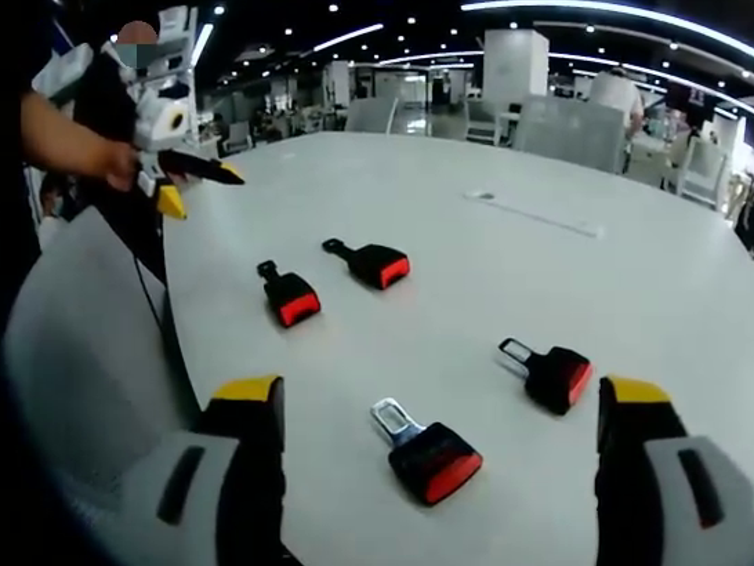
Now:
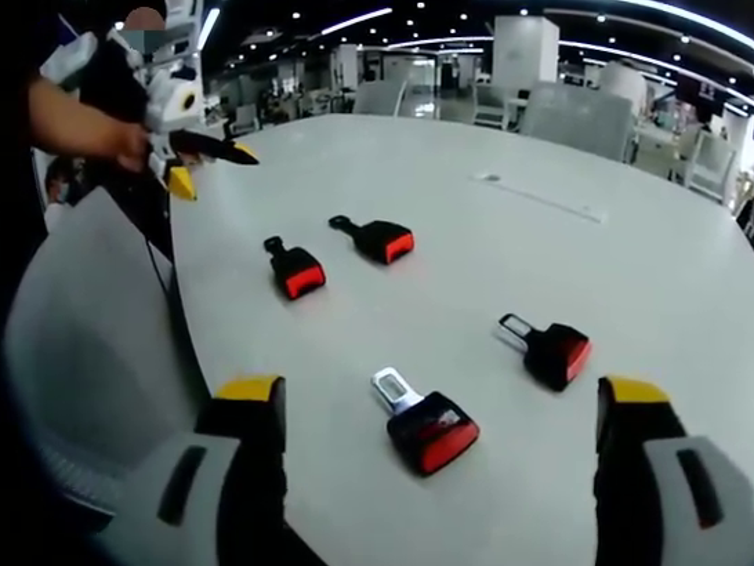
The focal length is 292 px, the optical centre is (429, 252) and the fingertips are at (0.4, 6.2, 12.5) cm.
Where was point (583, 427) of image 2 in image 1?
[585, 448]
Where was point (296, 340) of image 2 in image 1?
[292, 368]
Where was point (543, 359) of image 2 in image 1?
[544, 383]
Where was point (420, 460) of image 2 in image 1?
[423, 491]
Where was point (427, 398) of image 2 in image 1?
[429, 428]
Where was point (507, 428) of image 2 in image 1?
[509, 454]
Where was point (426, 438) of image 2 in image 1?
[429, 469]
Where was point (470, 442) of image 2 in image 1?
[473, 471]
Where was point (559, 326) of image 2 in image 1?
[560, 349]
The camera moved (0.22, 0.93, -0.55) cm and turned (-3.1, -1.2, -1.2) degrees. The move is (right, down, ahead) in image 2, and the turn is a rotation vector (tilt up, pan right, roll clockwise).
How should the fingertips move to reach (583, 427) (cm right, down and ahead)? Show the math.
Same point in image 1: (585, 448)
Lens distortion: too large to triangulate
Depth ≈ 17.5 cm
Right of the camera ≈ 12.0 cm
Down from the camera ≈ 13.7 cm
From the fingertips = (right, down, depth) - fingertips = (12.0, 13.7, 17.5) - (0.4, 6.2, 12.5) = (11.6, 7.5, 5.0) cm
Between the fingers? no
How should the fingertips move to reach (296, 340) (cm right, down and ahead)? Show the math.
Same point in image 1: (292, 368)
Lens distortion: too large to triangulate
Depth ≈ 24.9 cm
Right of the camera ≈ -12.7 cm
Down from the camera ≈ 8.4 cm
From the fingertips = (right, down, depth) - fingertips = (-12.7, 8.4, 24.9) - (0.4, 6.2, 12.5) = (-13.1, 2.2, 12.4) cm
Between the fingers? no
